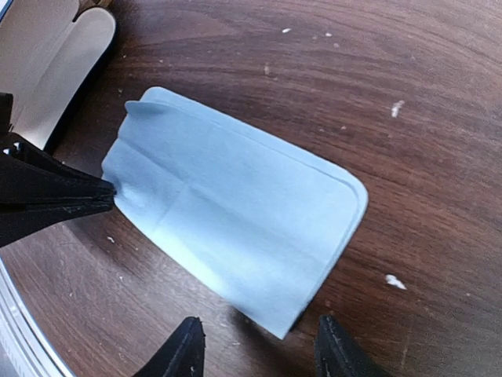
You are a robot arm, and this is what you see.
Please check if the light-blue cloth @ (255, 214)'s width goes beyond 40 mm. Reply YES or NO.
YES
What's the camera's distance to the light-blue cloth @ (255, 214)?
0.109 m
